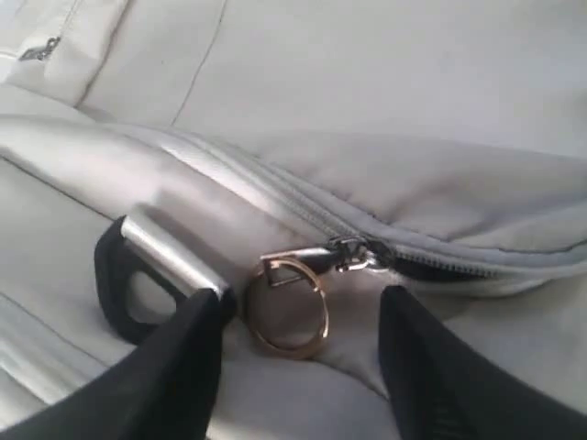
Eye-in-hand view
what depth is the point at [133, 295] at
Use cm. 15.6 cm.
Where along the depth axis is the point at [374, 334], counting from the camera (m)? 0.142 m.
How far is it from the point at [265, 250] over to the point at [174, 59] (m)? 0.152 m.
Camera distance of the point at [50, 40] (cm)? 28.0 cm.
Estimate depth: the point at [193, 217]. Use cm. 15.8 cm.
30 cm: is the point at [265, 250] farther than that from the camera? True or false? False.
